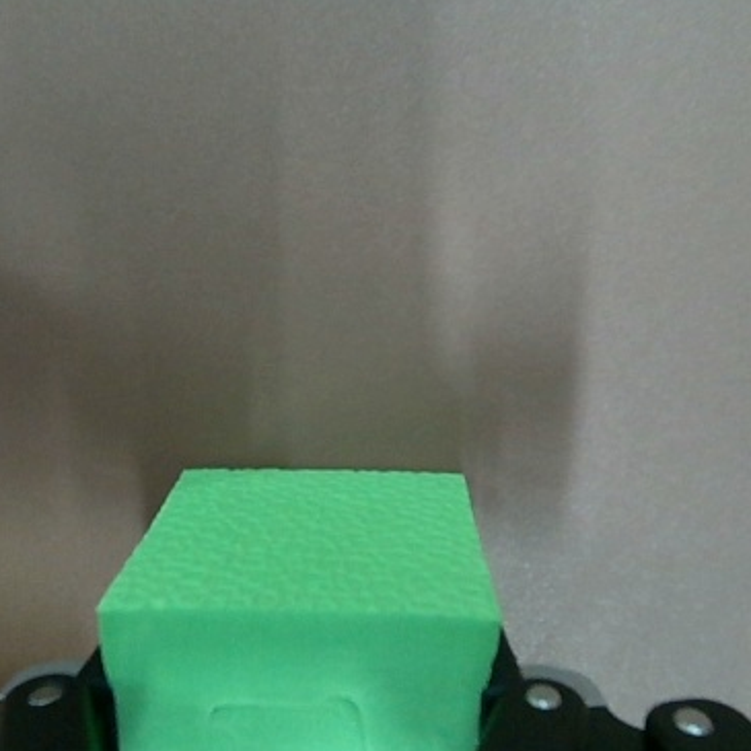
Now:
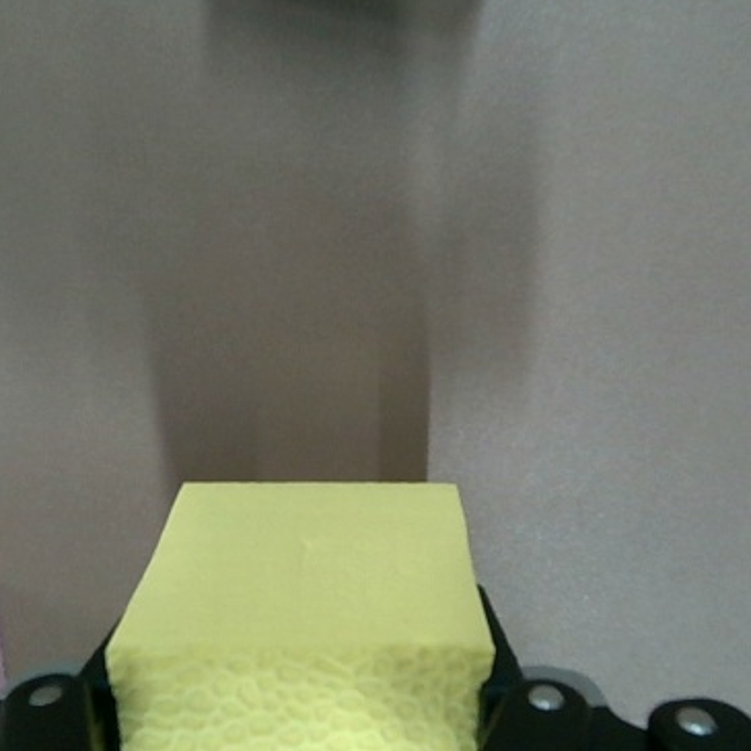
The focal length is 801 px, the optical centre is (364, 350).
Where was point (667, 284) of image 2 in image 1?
out of view
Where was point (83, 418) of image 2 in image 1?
[57, 5]
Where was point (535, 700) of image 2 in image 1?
on the gripper
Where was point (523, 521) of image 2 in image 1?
[622, 147]
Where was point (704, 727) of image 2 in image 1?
on the gripper
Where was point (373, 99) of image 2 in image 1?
out of view
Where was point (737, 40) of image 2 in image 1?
out of view
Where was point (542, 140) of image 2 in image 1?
out of view
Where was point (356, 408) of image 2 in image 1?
out of view
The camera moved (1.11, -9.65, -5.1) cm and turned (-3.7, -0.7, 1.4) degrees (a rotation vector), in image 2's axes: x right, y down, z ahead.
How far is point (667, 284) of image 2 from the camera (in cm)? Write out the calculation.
Match in image 1: out of view, so can't triangulate
Depth ≈ 19.2 cm
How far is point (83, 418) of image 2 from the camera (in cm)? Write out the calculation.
Match in image 1: (57, 5)
Lens distortion: small
Corrected for the turn = (57, 5) rotated by (3.7, 0.7, -1.4) degrees = (50, -49)
Disparity in y = -49 − 418 = -467 px
Pixels from centre = -49 − 350 = -399 px
Depth = (focal length × move down − pixels from centre × move ahead) ÷ disparity = (801 × (-9.65) − (-399) × (-5.1)) ÷ (-467) = (-7729.65 − 2034.9) ÷ (-467) = -9764.55 ÷ (-467) = 20.9 cm
